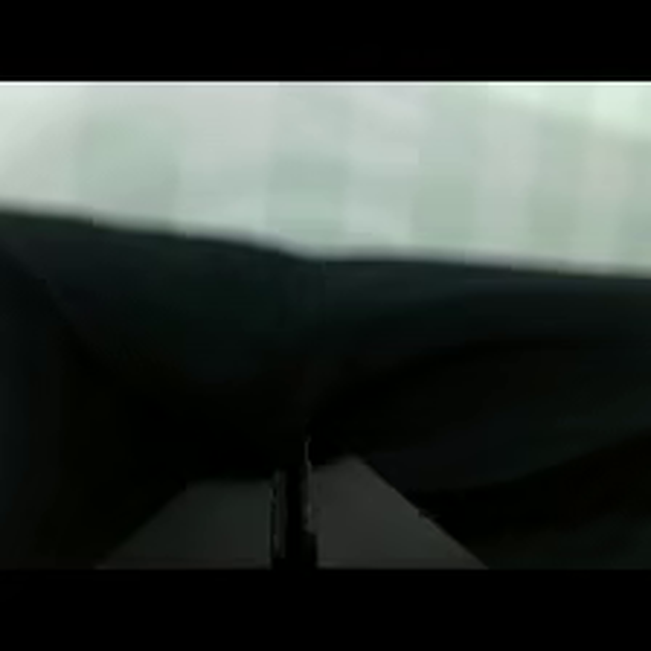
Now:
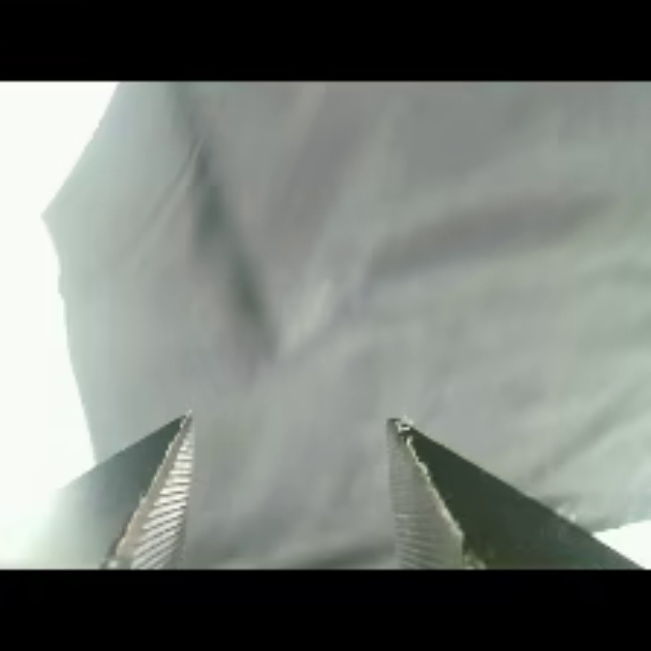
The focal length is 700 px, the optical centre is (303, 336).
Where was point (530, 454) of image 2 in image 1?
out of view
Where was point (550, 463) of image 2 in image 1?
out of view
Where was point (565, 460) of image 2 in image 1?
out of view
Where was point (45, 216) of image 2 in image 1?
out of view
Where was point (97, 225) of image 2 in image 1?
out of view
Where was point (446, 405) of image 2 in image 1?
out of view
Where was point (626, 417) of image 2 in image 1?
out of view
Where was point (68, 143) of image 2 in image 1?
out of view
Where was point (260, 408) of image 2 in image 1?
out of view
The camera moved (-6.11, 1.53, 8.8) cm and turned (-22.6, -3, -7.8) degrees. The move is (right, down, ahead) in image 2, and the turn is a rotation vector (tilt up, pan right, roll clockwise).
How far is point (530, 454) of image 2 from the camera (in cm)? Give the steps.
Match in image 1: out of view, so can't triangulate
Depth: about 35.5 cm
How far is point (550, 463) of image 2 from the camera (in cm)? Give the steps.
Match in image 1: out of view, so can't triangulate
Depth: about 36.9 cm
